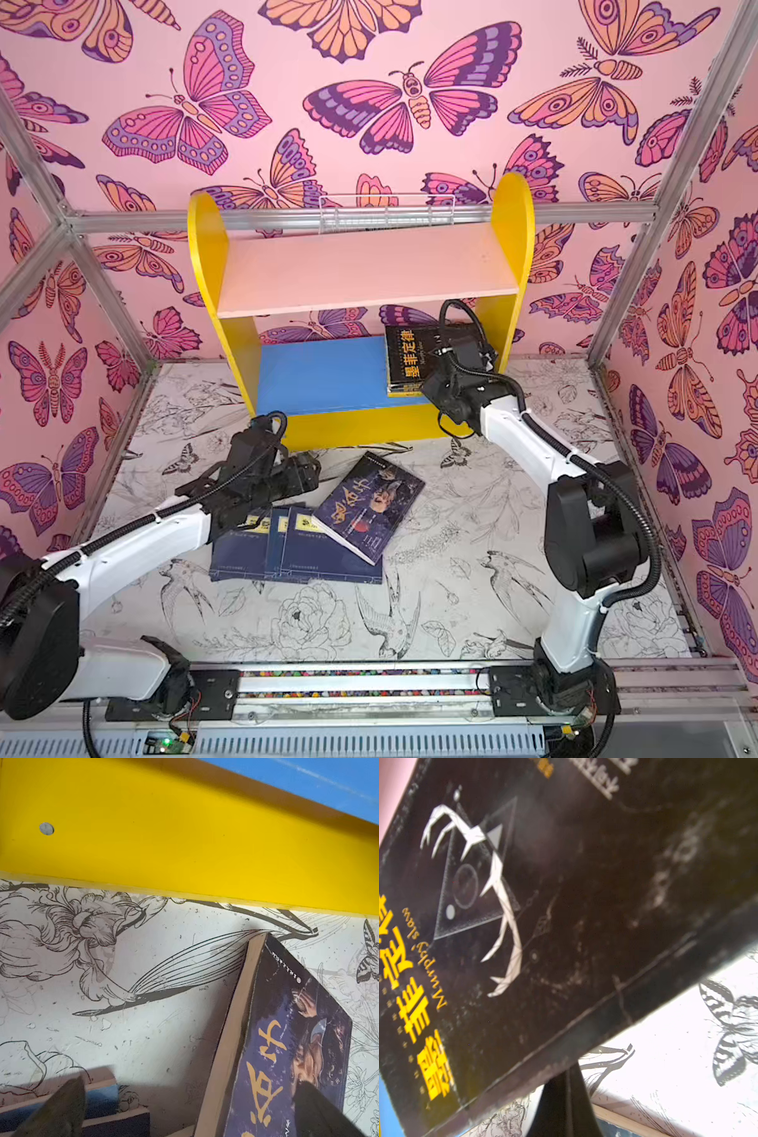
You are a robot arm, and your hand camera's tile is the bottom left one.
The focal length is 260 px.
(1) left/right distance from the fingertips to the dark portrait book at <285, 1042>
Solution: right 0.083 m
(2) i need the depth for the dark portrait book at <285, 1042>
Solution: about 0.219 m
